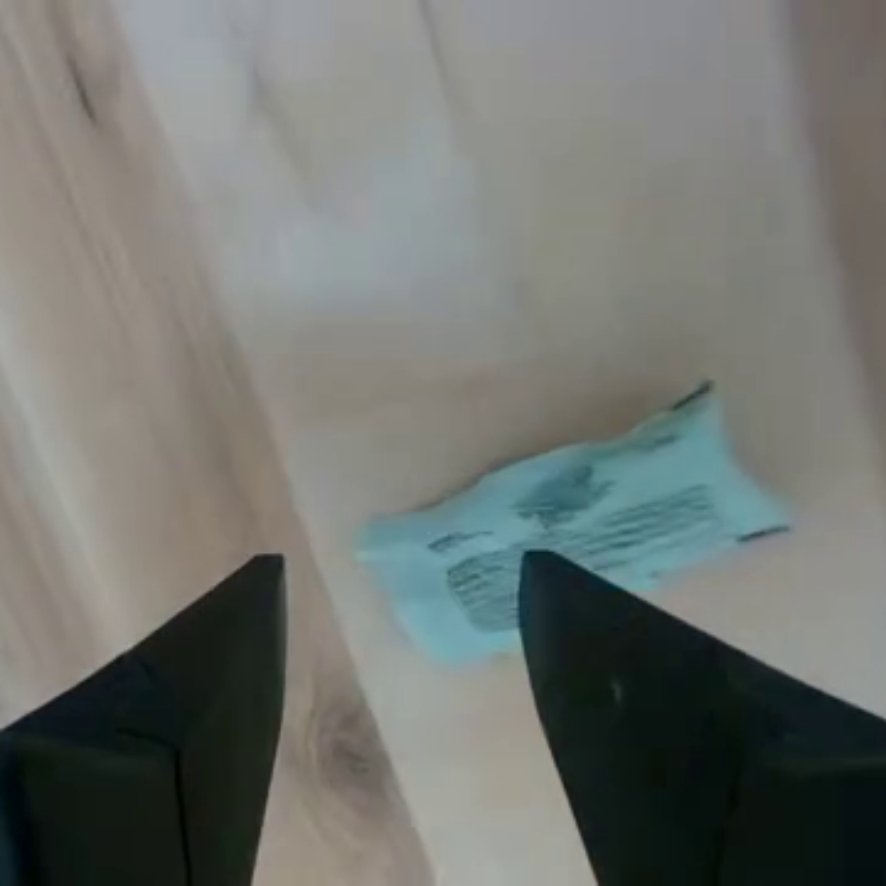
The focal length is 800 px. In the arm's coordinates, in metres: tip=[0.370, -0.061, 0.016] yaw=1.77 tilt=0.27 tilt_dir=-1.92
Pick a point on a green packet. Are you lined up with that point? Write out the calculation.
Green packet: at (641, 503)
Going straight down, the gripper lands at: (435, 529)
Gap right in the picture ~ 0.033 m
Gap up in the picture ~ 0.008 m
Picture right, in the arm's axes = (cos(yaw), sin(yaw)) = (cos(1.77), sin(1.77)) = (-0.198, 0.980)
Picture up, in the arm's axes = (-sin(yaw), cos(yaw)) = (-0.980, -0.198)
Move = gap right * picture right + gap up * picture up = 0.033 * (-0.198, 0.980) + 0.008 * (-0.980, -0.198) = (-0.014, 0.031) m
Goal = tip + move = (0.370, -0.061) + (-0.014, 0.031) = (0.356, -0.030) m
Distance to move = sqrt((-0.014)**2 + 0.031**2) = 0.034 m
Lined up (within 0.02 m)? 0.034 >= 0.02, so no
